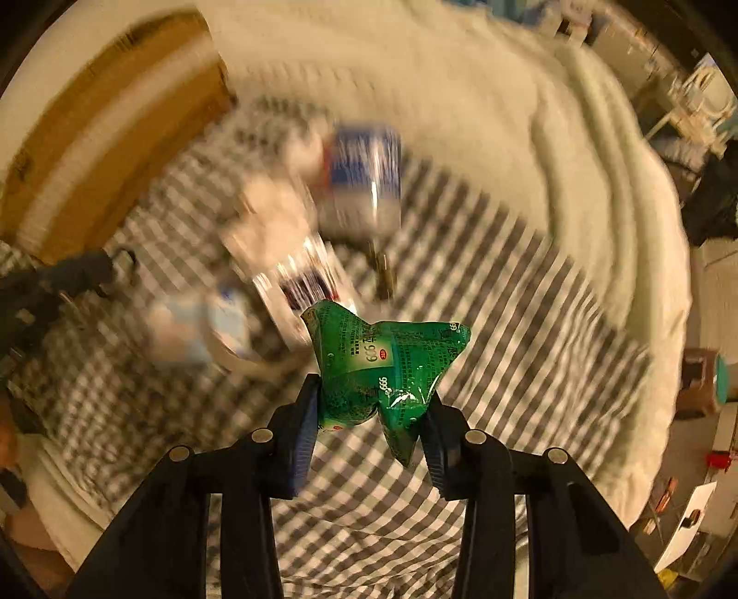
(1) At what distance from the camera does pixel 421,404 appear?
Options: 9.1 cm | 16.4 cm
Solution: 9.1 cm
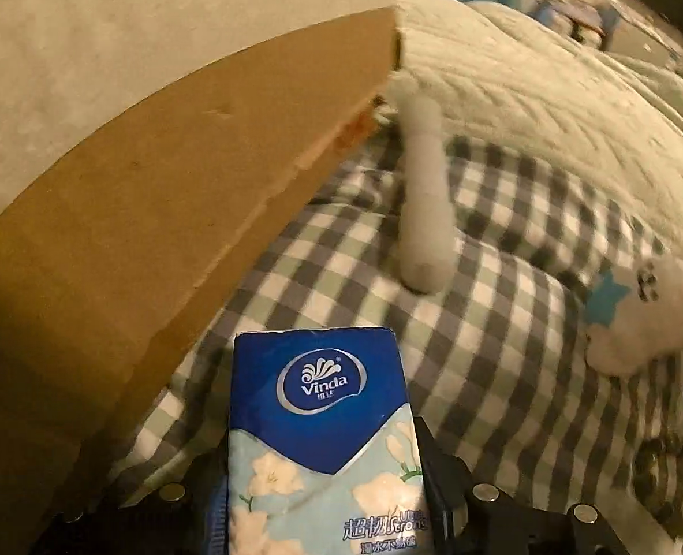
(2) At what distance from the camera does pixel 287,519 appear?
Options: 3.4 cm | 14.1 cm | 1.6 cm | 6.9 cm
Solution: 6.9 cm
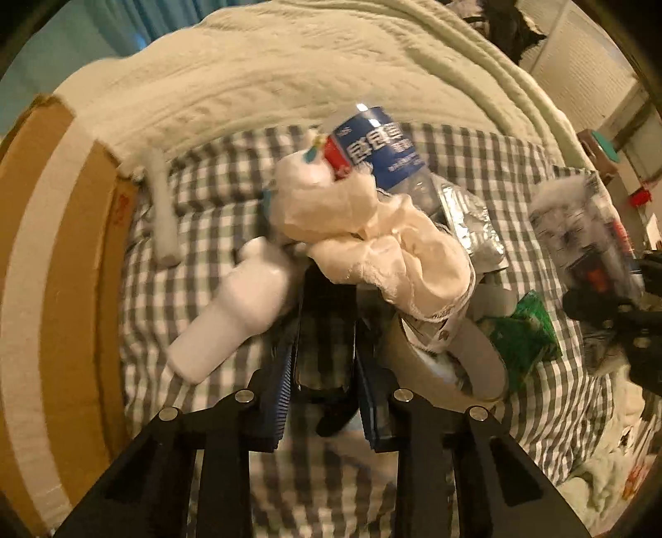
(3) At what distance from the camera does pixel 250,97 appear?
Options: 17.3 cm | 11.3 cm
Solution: 17.3 cm
